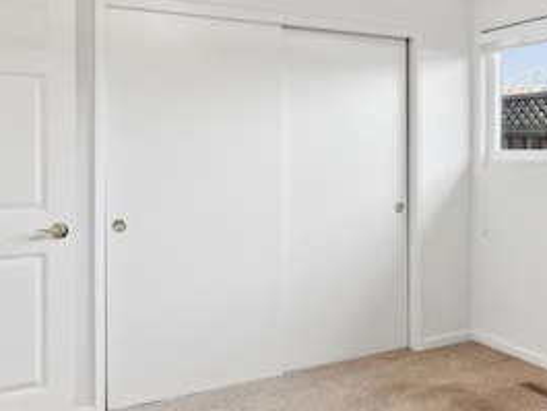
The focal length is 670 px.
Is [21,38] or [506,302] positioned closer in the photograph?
[21,38]

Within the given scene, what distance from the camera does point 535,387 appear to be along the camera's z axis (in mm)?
3426

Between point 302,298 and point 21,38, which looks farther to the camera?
point 302,298

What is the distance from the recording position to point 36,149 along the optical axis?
3138 millimetres

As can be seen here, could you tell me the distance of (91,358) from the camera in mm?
3434

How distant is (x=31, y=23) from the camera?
3096 millimetres

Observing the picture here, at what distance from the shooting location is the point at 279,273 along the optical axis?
151 inches

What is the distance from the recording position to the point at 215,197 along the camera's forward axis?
367 cm

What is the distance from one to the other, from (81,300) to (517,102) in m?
2.67

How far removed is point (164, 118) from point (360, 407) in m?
1.74

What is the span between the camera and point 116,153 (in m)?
3.46

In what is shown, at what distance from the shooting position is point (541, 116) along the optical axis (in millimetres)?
3751

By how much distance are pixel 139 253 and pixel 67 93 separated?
0.86m

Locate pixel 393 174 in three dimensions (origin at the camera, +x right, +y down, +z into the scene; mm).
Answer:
(757, -194, 4138)

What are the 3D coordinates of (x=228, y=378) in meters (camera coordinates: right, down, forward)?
(-0.22, 0.92, 3.76)

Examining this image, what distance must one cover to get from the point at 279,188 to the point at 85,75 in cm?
115

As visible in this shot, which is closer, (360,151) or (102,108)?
(102,108)

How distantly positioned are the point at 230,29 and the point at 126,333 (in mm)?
1636

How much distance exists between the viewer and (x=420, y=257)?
4179 millimetres

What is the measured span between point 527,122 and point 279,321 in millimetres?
1874

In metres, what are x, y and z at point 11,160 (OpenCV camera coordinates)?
(-1.09, -0.20, 3.10)
